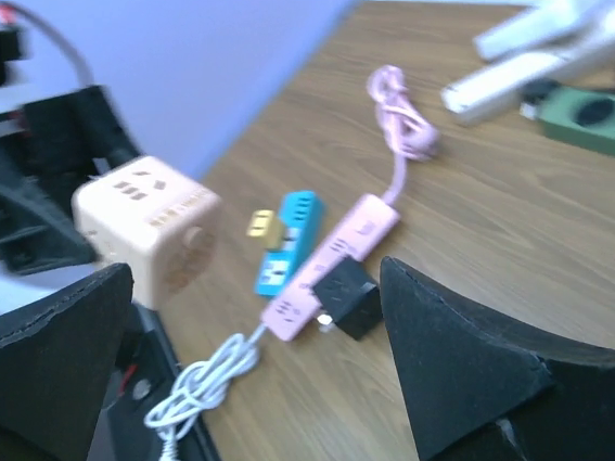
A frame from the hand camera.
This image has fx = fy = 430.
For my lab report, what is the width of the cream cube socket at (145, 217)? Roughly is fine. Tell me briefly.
Somewhere near 0.08 metres.

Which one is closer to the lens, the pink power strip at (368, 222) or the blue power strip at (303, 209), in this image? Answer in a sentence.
Pretty sure it's the pink power strip.

